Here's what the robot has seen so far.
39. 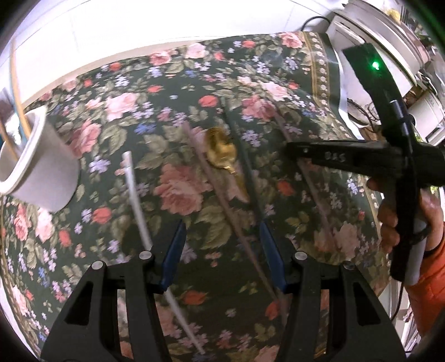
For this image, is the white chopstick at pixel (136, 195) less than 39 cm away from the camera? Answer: yes
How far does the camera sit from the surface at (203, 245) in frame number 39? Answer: roughly 15.6 cm
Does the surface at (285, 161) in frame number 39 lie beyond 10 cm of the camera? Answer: yes
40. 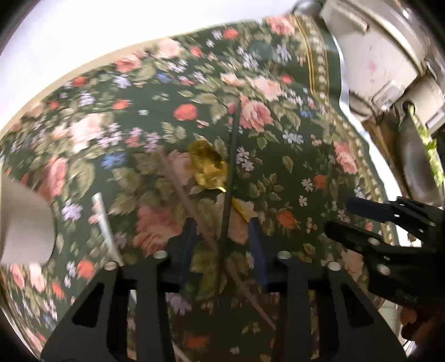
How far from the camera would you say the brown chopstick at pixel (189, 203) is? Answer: roughly 15.1 cm
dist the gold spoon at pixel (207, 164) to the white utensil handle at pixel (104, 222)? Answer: roughly 11.4 cm
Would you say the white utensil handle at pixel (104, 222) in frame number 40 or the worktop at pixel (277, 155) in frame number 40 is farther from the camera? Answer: the worktop
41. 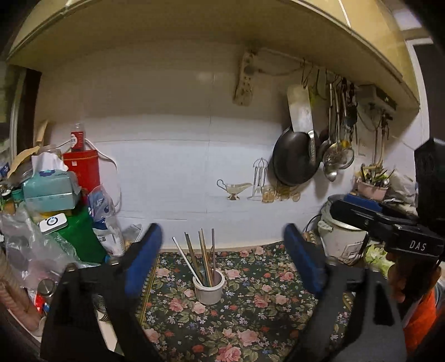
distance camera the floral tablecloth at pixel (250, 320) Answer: roughly 36.6 cm
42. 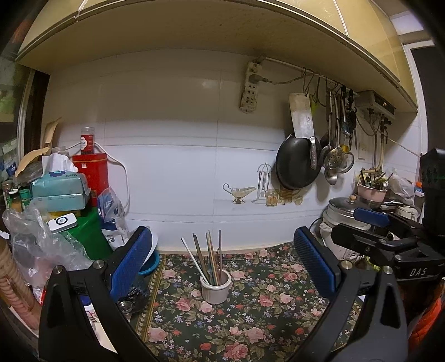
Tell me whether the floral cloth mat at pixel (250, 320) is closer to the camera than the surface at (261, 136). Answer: yes
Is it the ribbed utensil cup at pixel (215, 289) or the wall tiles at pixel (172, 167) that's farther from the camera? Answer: the wall tiles
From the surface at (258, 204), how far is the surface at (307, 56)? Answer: roughly 61.1 cm
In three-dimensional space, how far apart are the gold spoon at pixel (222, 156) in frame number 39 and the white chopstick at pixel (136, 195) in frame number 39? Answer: roughly 10.1 cm
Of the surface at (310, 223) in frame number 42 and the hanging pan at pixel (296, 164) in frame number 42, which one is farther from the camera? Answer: the surface at (310, 223) in frame number 42
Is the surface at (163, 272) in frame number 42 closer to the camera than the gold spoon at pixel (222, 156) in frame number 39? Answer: no
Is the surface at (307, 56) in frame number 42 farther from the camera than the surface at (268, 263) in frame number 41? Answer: no
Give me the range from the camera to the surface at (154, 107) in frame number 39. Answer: roughly 20.8 cm
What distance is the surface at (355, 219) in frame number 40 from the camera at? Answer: roughly 17.3 cm
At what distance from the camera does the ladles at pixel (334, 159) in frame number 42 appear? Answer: roughly 61.2 cm
